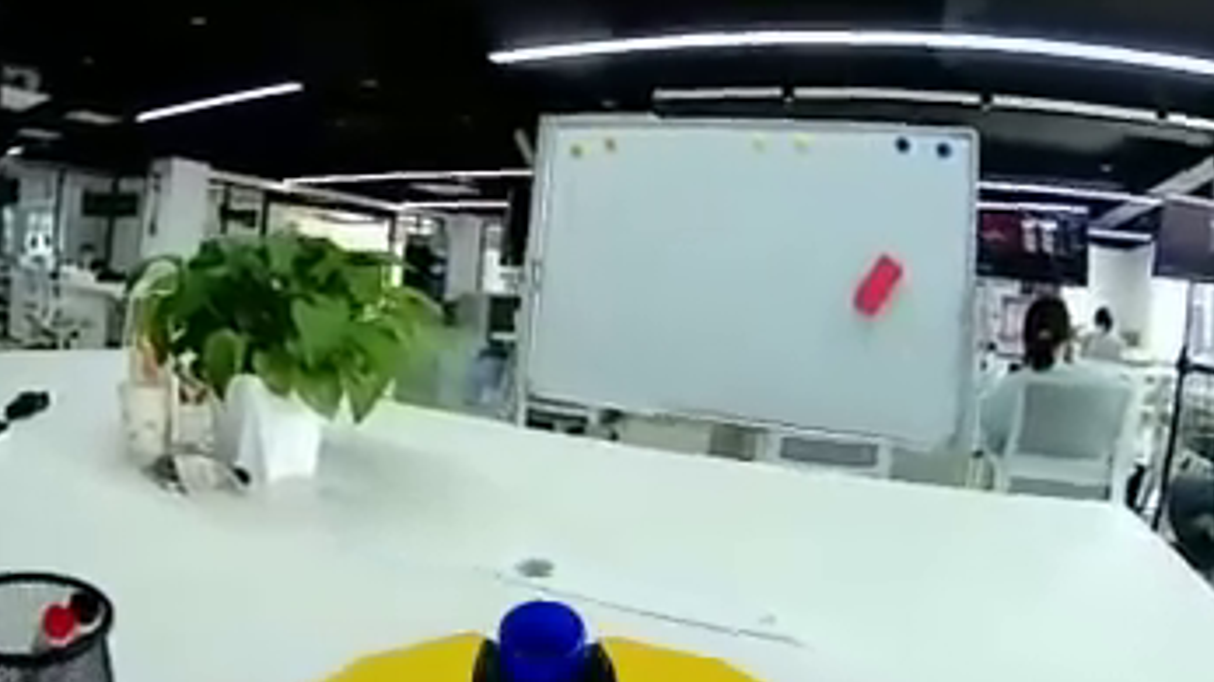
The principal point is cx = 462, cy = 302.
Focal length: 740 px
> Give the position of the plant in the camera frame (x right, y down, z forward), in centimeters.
[-23.2, 0.5, 78.2]
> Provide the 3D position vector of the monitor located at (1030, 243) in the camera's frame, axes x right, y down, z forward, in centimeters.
[229.2, -29.2, 267.8]
